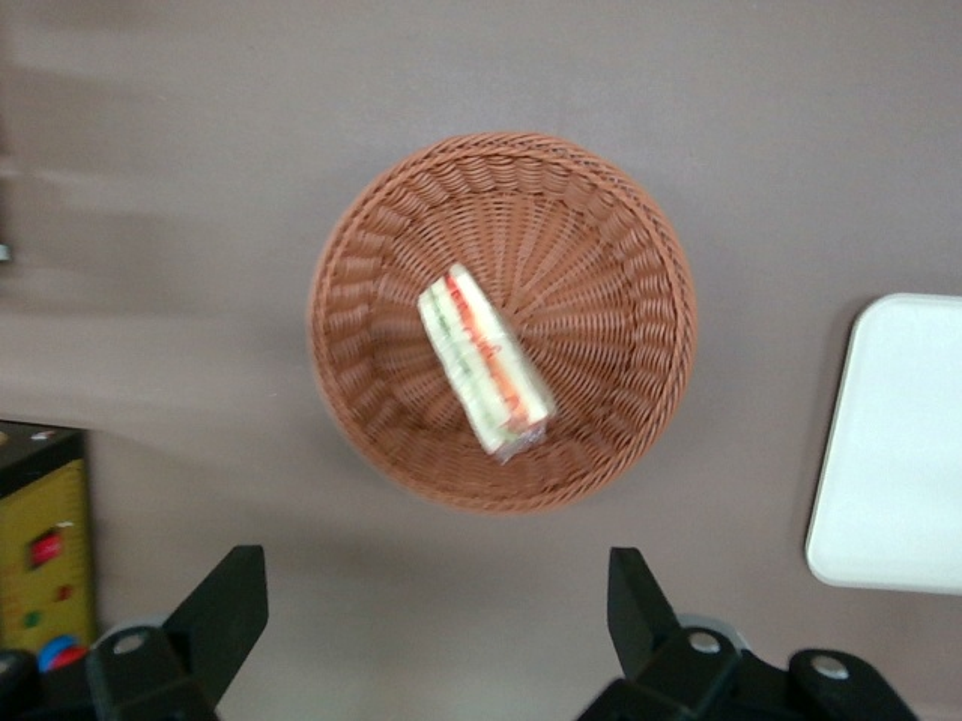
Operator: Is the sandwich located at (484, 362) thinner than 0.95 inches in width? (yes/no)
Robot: No.
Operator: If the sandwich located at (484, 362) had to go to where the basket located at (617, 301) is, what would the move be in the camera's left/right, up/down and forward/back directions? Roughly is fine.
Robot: Right: 4 inches / up: 2 inches / forward: 3 inches.
